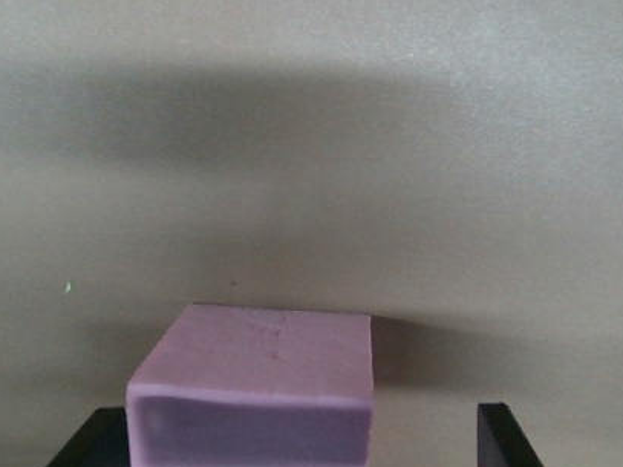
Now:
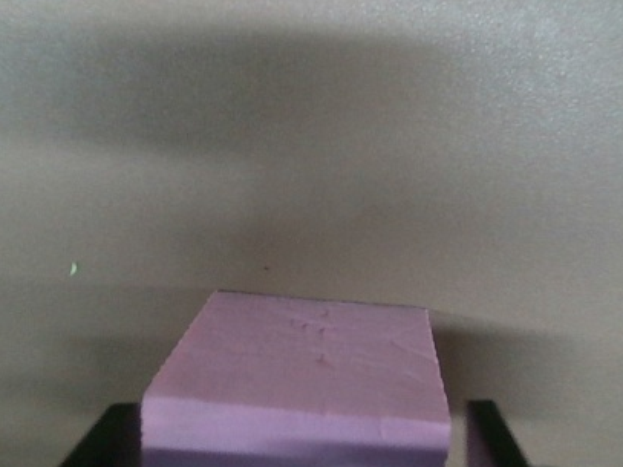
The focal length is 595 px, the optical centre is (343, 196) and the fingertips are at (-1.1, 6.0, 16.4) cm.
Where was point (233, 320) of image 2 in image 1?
[204, 326]
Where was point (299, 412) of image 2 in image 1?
[253, 393]
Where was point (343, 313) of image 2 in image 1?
[297, 319]
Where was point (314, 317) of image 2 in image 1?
[272, 323]
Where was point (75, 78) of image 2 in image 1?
[70, 109]
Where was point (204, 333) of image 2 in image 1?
[179, 336]
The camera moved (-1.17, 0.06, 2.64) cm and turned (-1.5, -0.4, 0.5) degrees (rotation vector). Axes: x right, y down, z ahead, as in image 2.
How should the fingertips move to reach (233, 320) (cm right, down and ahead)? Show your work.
Same point in image 1: (204, 326)
Lens distortion: small
Without the rotation = (204, 326) rotated by (1.5, 0.4, -0.5) degrees = (210, 311)
Parallax in x = 210 - 233 = -23 px
Pixels from centre = 210 - 343 = -133 px
Depth = (focal length · move right - pixels from centre · move ahead) / parallax = (595 · (-1.17) - (-133) · 2.64) / (-23) = (-696.15 - (-351.12)) / (-23) = -345.03 / (-23) = 15.0 cm
Right of the camera = (x - centre x) · depth / focal length = (233 - 343) · 15.0 / 595 = -2.8 cm
Down from the camera = (y - centre y) · depth / focal length = (320 - 196) · 15.0 / 595 = 3.1 cm
From the fingertips = (right, down, depth) - fingertips = (-2.8, 3.1, 15.0) - (-1.1, 6.0, 16.4) = (-1.7, -2.9, -1.4) cm
If I closed now, would that point be between the fingertips? no
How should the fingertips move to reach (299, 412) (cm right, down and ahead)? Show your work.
Same point in image 1: (253, 393)
Lens distortion: small
Without the rotation = (253, 393) rotated by (1.5, 0.4, -0.5) degrees = (260, 376)
Parallax in x = 260 - 299 = -39 px
Pixels from centre = 260 - 343 = -83 px
Depth = (focal length · move right - pixels from centre · move ahead) / parallax = (595 · (-1.17) - (-83) · 2.64) / (-39) = (-696.15 - (-219.12)) / (-39) = -477.03 / (-39) = 12.2 cm
Right of the camera = (x - centre x) · depth / focal length = (299 - 343) · 12.2 / 595 = -0.9 cm
Down from the camera = (y - centre y) · depth / focal length = (412 - 196) · 12.2 / 595 = 4.4 cm
From the fingertips = (right, down, depth) - fingertips = (-0.9, 4.4, 12.2) - (-1.1, 6.0, 16.4) = (0.2, -1.6, -4.2) cm
If I closed now, would that point be between the fingertips? no
